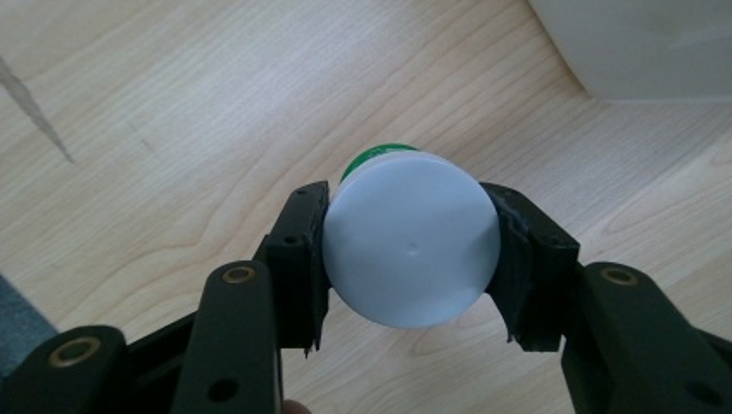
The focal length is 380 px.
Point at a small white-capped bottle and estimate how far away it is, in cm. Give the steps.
Position in the image: (411, 250)
Opposite edges: (323, 239), (499, 239)
Span in pixels = 499 − 323 = 176 px
Physical span ≈ 3.8 cm
Depth = focal length × physical span / span in pixels = 380 × 3.8 / 176 = 8.2 cm
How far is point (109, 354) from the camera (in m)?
0.053
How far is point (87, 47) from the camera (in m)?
0.166
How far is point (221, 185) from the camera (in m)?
0.180
